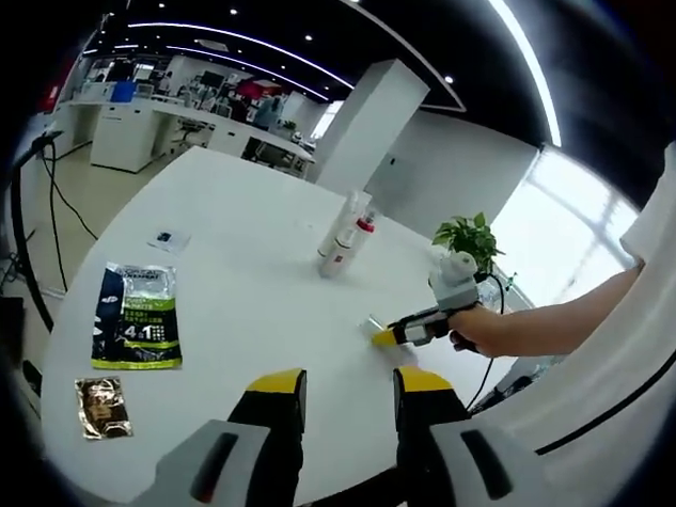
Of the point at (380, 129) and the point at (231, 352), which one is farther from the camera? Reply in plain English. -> Probably the point at (380, 129).
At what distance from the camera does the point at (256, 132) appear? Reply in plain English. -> Roughly 235 cm from the viewpoint.
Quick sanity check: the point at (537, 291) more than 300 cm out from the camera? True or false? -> false
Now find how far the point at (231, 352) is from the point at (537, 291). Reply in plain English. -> Around 262 cm, point to point.
